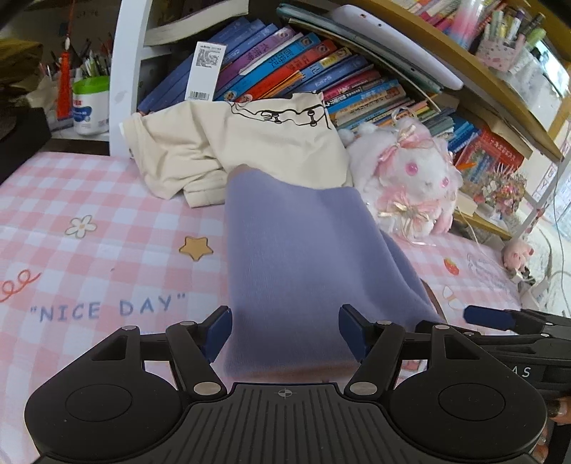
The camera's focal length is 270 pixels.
What's the distance to the spot at pixel (x=127, y=155) from the camera position?
33.8cm.

What's the distance to the spot at pixel (x=296, y=107) from the camera position?
37.1cm.

What's the distance to the spot at pixel (x=314, y=76) from the camera position?
36.4cm.

What's the distance to the spot at pixel (x=170, y=293) from the camera position?
22.0cm.

